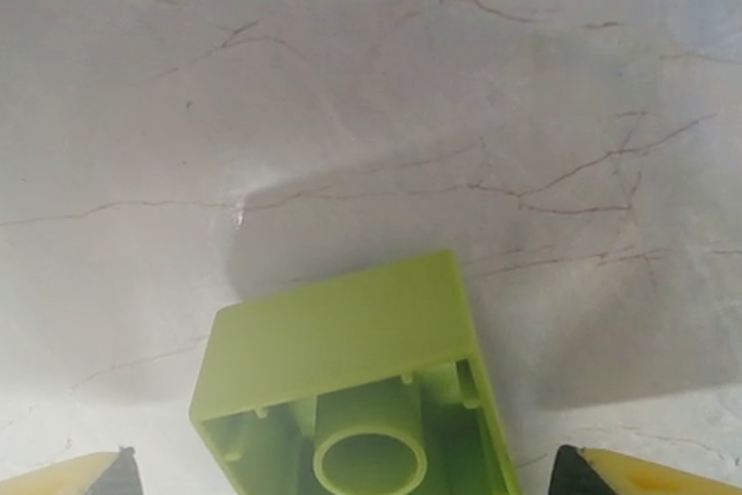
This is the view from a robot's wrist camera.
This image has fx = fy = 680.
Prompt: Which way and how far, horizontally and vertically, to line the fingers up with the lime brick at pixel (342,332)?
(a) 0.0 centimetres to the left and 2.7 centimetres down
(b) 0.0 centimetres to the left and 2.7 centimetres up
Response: b

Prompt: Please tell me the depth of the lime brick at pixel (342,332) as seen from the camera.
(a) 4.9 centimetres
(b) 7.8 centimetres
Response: b

